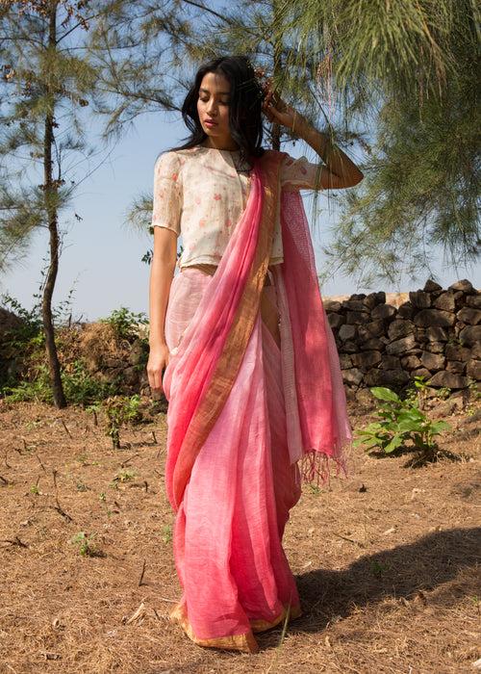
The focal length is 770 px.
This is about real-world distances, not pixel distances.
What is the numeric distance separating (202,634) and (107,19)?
551 cm

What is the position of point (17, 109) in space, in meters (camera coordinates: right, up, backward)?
(-2.00, 2.04, -6.95)

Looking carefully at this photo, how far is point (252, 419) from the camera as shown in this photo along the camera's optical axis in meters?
2.20

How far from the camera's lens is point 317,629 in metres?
2.35

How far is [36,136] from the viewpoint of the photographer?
279 inches

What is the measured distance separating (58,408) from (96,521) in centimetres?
359

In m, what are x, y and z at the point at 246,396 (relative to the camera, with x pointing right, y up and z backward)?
(0.02, -0.17, -2.20)

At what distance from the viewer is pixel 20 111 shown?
6.95 metres

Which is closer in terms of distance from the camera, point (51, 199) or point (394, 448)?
point (394, 448)

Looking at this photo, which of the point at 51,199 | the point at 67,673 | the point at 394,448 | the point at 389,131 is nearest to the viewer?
the point at 67,673

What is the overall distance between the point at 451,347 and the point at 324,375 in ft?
14.1

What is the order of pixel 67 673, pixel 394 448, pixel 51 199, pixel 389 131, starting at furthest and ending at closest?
pixel 51 199 > pixel 394 448 > pixel 389 131 > pixel 67 673

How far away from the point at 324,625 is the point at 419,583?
52 centimetres

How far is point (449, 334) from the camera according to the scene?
254 inches

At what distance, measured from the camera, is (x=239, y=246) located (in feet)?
7.36

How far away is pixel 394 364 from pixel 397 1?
4.60 m

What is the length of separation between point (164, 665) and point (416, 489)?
2.15 meters

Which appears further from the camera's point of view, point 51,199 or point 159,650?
point 51,199

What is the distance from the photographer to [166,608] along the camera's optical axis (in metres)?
2.56

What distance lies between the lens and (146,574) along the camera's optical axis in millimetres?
2922

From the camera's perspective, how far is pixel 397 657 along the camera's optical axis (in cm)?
220

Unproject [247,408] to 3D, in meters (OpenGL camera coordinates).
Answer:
(0.02, -0.20, -2.20)

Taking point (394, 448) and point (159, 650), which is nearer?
point (159, 650)
